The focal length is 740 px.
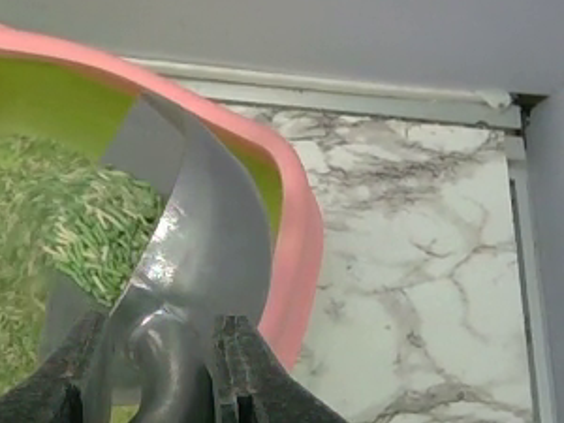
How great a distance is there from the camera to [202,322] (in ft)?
0.528

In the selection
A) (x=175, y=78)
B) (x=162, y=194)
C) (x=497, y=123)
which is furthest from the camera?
(x=497, y=123)

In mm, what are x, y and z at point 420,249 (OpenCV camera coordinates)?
(102, 28, 568)

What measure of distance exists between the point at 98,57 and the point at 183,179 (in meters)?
0.264

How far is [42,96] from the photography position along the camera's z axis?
0.504 metres

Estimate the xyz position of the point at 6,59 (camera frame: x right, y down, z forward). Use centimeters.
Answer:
(-18.0, -10.0, 47.0)

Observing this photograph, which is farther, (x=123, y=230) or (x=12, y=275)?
(x=12, y=275)

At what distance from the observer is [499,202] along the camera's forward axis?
597 mm

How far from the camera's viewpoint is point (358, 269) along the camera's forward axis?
55.1cm

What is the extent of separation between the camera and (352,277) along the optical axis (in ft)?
1.798

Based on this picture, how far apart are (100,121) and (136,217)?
0.337 metres

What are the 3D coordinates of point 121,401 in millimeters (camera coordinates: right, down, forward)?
(-31, 37, 140)

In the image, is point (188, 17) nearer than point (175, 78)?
Yes

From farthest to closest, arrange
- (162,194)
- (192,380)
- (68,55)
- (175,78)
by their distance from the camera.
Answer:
(175,78) > (68,55) > (162,194) > (192,380)

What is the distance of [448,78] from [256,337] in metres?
0.532

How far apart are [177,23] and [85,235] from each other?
1.250 ft

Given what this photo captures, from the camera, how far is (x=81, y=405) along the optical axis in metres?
0.099

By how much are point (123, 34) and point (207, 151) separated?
41.0cm

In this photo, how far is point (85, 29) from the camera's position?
1.816 feet

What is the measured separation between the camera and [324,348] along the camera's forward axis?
1.716 feet

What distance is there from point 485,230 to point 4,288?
1.177ft

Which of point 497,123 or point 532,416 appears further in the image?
point 497,123

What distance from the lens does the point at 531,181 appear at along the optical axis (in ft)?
2.167
